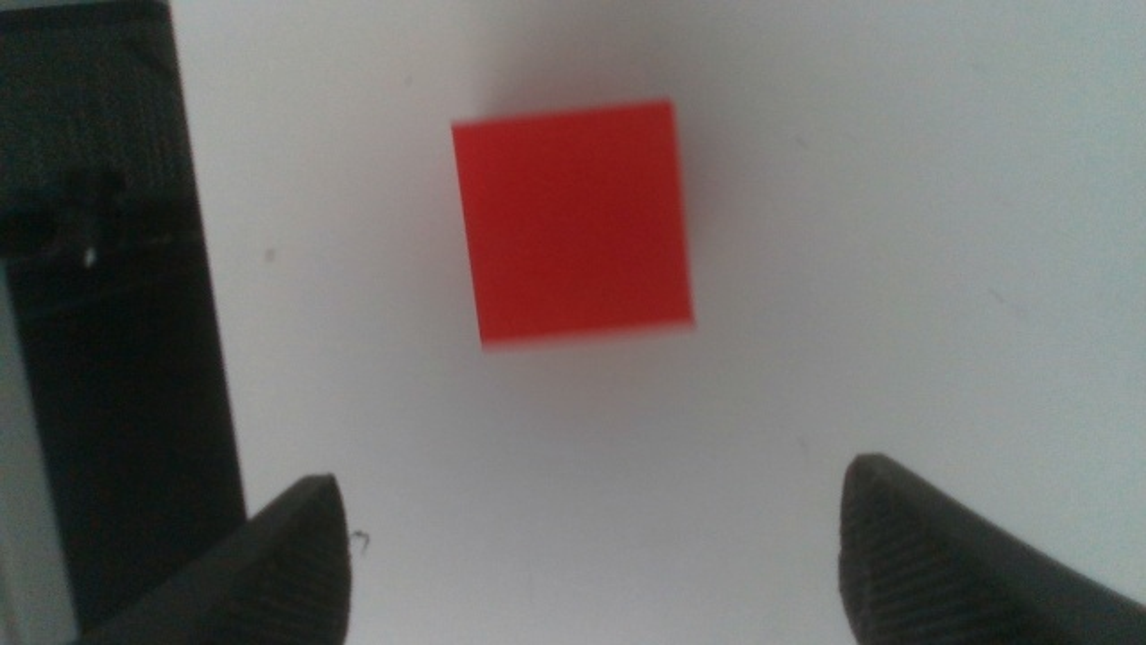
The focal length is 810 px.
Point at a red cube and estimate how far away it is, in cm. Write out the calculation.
Location: (566, 172)
Edges: (467, 235), (681, 212)
Apparent span = √((681 - 467)² + (235 - 212)²) = 215 px
Physical span ≈ 4.6 cm
Distance = focal length × physical span / apparent span = 810 × 4.6 / 215 = 17.3 cm
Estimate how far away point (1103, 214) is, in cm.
22.5
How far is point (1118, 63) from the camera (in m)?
0.220
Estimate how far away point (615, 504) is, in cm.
23.6
